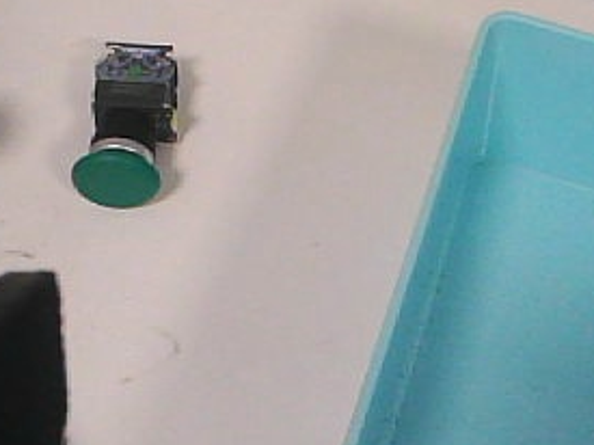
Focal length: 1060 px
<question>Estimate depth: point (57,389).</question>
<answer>The depth is 12.1 centimeters.</answer>
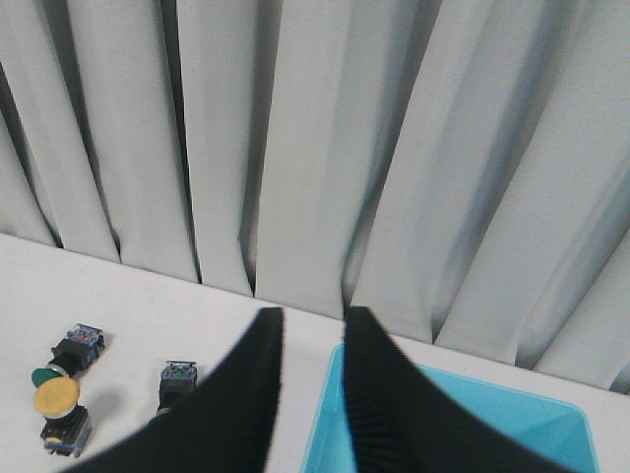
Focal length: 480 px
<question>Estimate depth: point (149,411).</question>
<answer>The depth is 51.8 centimeters.</answer>
